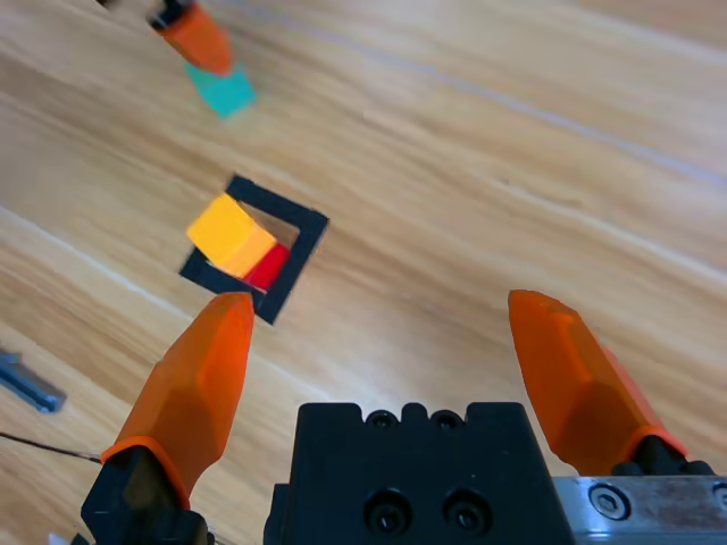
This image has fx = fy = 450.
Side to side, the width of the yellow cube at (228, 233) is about 5.1 cm.
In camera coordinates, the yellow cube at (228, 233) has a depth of 30.2 cm.
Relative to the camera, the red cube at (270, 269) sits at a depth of 36.1 cm.
